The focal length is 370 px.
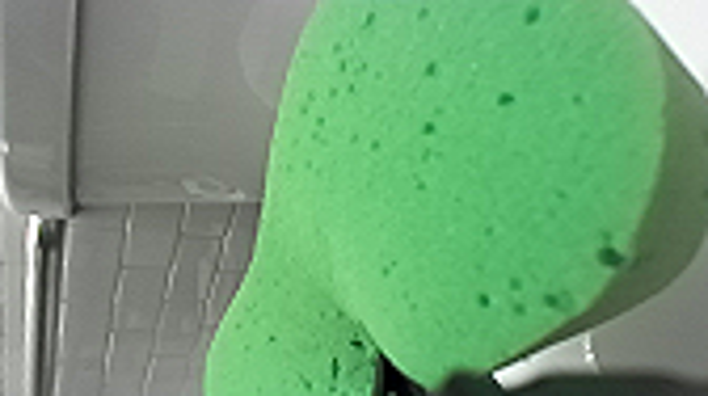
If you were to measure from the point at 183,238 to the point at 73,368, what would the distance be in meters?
0.350

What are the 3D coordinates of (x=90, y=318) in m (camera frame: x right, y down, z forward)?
(-0.450, 0.207, 0.649)

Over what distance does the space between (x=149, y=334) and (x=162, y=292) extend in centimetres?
11.0

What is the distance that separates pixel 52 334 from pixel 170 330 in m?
0.190

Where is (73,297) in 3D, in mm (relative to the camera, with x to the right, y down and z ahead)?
(-455, 161, 616)

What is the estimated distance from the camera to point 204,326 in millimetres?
758

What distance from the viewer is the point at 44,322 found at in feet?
2.042

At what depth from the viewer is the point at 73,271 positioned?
0.594 metres

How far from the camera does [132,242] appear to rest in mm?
605

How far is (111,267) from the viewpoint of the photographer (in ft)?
2.018

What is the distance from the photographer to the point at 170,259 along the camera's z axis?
0.648 m

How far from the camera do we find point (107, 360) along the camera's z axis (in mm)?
710

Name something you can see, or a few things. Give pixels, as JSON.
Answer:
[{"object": "sponge", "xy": [465, 191]}]

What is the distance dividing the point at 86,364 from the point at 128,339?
0.092 metres

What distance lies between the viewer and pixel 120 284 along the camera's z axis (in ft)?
2.089
